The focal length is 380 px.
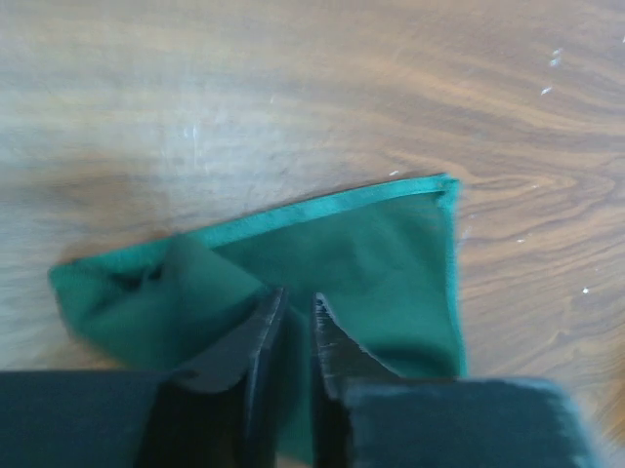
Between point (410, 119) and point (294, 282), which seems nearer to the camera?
point (294, 282)

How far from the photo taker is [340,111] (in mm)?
171

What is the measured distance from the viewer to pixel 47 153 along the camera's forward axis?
0.12m

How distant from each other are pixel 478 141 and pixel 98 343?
0.689 feet

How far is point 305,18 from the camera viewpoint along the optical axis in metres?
0.16

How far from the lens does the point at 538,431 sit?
3.2 cm

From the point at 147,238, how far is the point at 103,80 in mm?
56

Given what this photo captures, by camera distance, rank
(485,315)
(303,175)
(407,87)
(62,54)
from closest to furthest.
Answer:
(62,54) → (303,175) → (407,87) → (485,315)

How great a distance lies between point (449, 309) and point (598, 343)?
0.677 ft

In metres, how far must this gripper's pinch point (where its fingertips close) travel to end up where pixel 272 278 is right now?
0.02

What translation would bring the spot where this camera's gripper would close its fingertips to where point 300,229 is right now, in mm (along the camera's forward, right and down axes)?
(20, 0, -28)

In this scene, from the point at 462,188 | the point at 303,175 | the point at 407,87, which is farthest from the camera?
the point at 462,188

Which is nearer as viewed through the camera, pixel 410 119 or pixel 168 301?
pixel 168 301

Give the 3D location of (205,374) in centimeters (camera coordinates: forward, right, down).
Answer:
(7.2, -2.1, 2.6)

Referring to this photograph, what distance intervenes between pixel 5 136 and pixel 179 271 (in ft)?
0.22

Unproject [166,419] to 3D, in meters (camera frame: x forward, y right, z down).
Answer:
(0.032, -0.013, 0.015)

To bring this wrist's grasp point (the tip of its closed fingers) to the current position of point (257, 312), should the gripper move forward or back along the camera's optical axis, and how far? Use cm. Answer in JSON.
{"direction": "back", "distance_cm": 3.3}

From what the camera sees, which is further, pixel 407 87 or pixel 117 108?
pixel 407 87

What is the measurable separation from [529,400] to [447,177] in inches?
7.43

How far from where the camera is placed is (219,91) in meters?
0.14

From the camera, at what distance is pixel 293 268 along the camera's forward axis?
0.17 m

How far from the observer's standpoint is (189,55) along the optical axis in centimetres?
13.8

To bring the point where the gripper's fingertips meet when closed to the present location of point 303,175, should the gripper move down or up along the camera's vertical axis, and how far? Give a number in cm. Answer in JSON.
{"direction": "up", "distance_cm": 5.2}

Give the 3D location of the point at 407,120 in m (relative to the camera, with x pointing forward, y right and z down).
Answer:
(0.191, 0.045, -0.059)

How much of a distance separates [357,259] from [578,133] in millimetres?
204

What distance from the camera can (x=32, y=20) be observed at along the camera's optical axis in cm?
11.5

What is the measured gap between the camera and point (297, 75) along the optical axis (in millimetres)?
159
